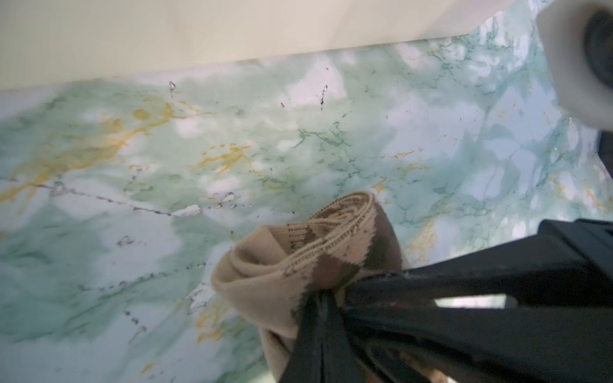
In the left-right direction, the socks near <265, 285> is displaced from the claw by 1.7 centimetres left.
